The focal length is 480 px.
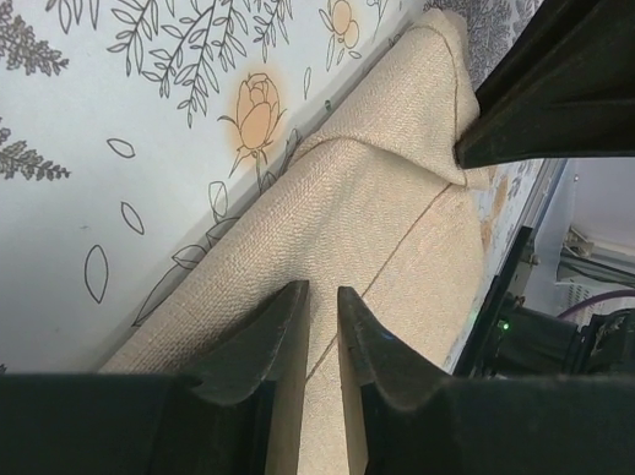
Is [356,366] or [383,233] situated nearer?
[356,366]

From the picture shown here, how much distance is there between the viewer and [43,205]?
3.42 inches

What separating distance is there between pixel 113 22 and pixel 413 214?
0.443 ft

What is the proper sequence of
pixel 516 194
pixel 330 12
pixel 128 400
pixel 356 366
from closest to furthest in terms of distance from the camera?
pixel 128 400 < pixel 356 366 < pixel 330 12 < pixel 516 194

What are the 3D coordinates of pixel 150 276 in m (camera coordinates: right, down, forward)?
(-0.038, 0.009, 0.110)

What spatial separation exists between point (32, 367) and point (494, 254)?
1.097 feet

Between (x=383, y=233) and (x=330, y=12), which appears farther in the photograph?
(x=383, y=233)

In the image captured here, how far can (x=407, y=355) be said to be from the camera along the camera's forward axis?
90 mm

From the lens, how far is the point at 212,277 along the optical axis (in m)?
0.116

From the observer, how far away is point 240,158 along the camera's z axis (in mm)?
124

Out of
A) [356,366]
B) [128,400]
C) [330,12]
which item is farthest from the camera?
[330,12]

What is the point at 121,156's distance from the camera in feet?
0.318

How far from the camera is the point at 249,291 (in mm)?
123

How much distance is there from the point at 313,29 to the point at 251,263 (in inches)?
2.66

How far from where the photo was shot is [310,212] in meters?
0.136

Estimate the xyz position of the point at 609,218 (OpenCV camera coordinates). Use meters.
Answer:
(0.398, -0.026, 0.643)

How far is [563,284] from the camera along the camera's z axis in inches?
27.72

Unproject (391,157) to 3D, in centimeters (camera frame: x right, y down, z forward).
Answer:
(2.6, -2.8, 16.7)

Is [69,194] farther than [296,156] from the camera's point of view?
No

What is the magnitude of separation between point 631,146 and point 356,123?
109 millimetres

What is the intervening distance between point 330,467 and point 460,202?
0.424 ft

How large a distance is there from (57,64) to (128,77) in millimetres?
14

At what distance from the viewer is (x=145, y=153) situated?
0.331ft
